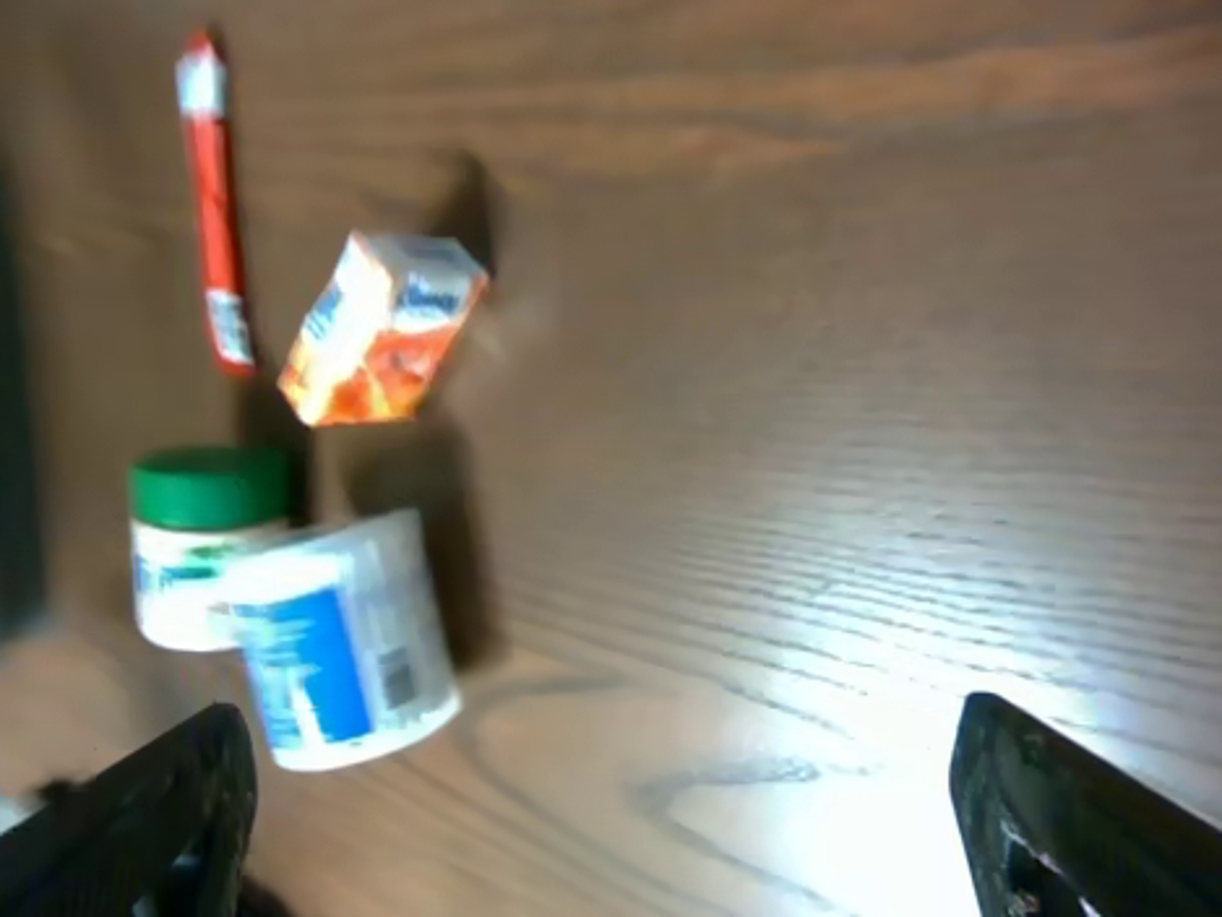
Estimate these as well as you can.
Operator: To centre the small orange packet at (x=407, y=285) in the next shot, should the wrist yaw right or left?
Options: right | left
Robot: left
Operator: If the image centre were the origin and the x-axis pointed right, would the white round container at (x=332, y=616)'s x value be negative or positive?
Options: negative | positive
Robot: negative
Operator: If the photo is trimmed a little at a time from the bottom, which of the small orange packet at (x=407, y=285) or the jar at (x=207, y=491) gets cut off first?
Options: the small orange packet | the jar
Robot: the jar
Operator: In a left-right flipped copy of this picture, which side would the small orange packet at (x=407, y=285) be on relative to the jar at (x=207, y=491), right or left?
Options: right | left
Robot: left
